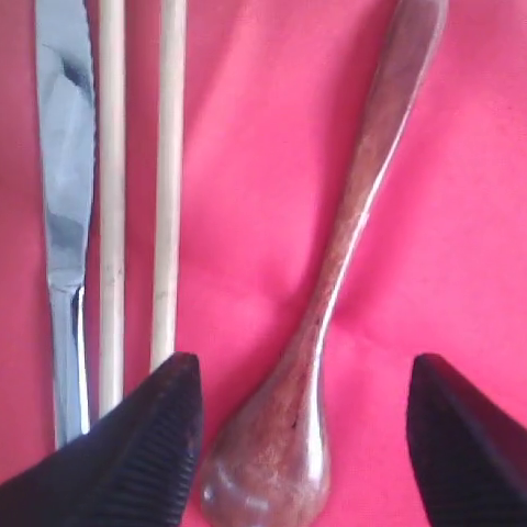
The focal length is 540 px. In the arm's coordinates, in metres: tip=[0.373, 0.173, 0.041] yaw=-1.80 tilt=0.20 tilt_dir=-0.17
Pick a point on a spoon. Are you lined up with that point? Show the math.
Spoon: pixel (265, 471)
Spot straight below the gripper: (306, 325)
Gap right in the image ≈ -0.011 m
Gap up in the image ≈ -0.041 m
Image right, in the arm's axes = (cos(yaw), sin(yaw)) = (cos(-1.80), sin(-1.80)) = (-0.227, -0.974)
Image up, in the arm's axes = (-sin(yaw), cos(yaw)) = (0.974, -0.227)
Move = gap right × image right + gap up × image up = -0.011 × (-0.227, -0.974) + (-0.041) × (0.974, -0.227) = (-0.037, 0.020) m
Target = tip + move = (0.373, 0.173) + (-0.037, 0.020) = (0.336, 0.193) m
Length of the move = √((-0.037)² + 0.020²) = 0.042 m
Lined up (within 0.02 m)? 0.042 ≥ 0.02, so no
